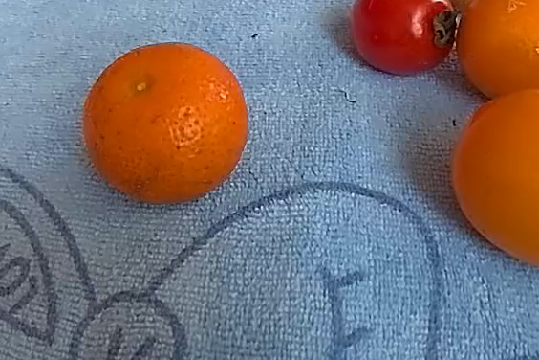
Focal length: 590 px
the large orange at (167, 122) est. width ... 1.5 in
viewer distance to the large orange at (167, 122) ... 4.8 in
